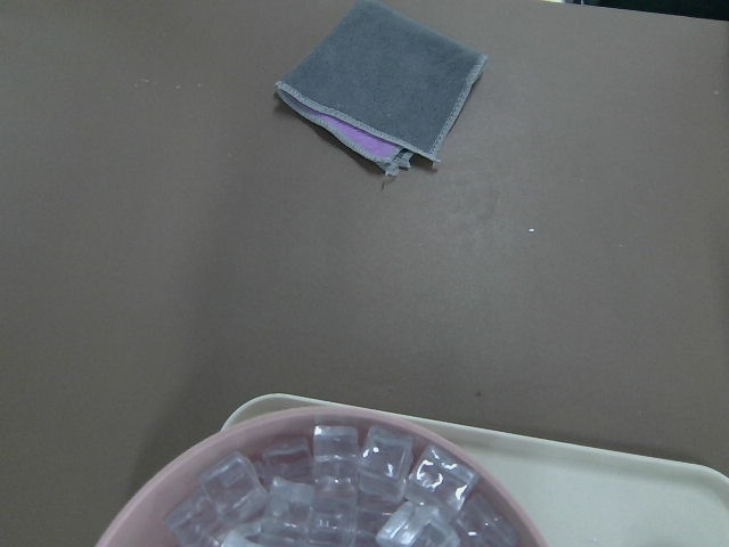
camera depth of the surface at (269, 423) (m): 0.233
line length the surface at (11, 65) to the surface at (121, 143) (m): 0.125
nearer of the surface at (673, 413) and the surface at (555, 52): surface at (673, 413)
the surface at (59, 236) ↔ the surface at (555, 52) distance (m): 0.406
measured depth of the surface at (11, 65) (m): 0.422
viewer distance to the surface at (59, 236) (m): 0.366
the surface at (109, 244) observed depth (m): 0.364
